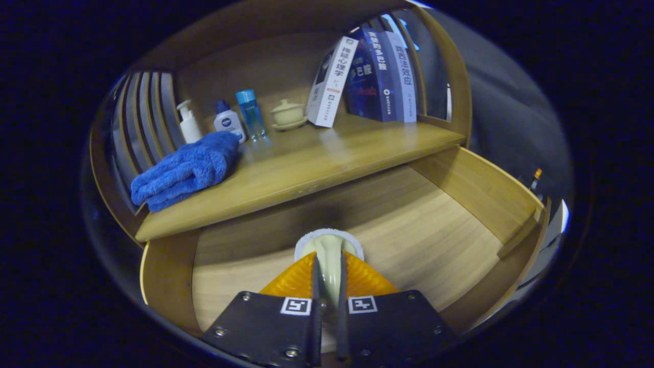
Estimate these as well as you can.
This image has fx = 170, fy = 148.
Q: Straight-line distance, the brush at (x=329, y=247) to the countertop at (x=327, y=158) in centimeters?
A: 10.4
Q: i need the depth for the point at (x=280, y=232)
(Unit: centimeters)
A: 24.1
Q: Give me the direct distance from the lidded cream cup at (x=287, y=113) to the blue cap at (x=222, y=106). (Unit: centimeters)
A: 16.4
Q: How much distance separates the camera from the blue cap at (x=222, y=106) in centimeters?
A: 27.1
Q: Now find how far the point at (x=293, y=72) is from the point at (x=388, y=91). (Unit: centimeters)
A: 26.4
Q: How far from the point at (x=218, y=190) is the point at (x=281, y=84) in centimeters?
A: 36.6
